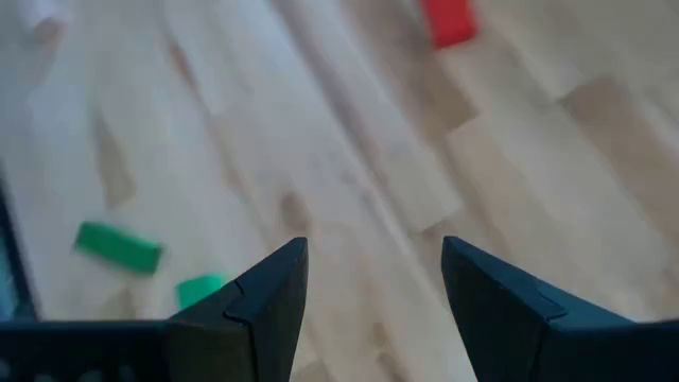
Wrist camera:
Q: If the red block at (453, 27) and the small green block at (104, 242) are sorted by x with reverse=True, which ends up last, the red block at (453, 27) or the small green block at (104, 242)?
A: The small green block
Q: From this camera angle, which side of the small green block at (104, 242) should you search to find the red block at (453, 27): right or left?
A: Right
